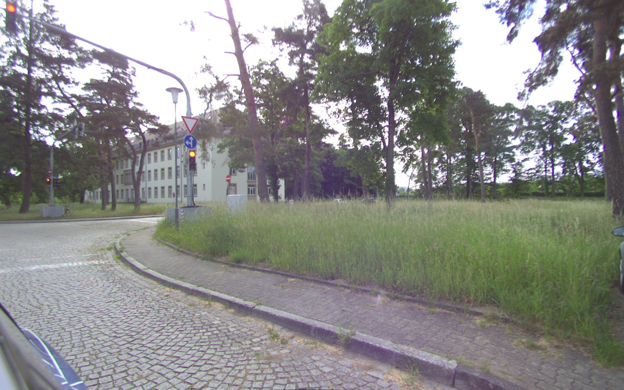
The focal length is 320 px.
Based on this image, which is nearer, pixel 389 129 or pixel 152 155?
pixel 389 129

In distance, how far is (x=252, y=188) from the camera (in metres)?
59.1

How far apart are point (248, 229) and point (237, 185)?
49.9 meters

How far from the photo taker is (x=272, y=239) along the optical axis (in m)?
7.36

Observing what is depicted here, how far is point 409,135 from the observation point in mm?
19652

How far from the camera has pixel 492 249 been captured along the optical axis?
463 cm

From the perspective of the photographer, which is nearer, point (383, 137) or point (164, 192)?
point (383, 137)

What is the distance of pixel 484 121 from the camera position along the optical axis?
46.5 meters

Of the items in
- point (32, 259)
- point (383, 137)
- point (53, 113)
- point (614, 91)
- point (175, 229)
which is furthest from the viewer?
point (53, 113)

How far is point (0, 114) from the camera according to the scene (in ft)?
102

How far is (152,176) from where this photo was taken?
6666cm

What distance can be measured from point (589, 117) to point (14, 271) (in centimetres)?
5764

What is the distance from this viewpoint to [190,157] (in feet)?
187

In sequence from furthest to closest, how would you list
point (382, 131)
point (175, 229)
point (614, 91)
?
point (382, 131) → point (175, 229) → point (614, 91)

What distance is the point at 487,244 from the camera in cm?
454

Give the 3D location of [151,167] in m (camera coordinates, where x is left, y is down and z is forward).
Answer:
(31.92, -5.37, 66.73)

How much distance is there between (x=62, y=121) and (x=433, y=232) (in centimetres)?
3390

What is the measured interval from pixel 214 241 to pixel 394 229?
16.5ft

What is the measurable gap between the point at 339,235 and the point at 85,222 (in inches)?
981

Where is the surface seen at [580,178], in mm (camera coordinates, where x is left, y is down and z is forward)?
(-65937, -3695, 78154)

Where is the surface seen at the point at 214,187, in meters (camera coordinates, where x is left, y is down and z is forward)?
(15.17, -1.10, 52.96)

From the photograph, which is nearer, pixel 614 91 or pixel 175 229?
pixel 614 91

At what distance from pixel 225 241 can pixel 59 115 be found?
31066 millimetres
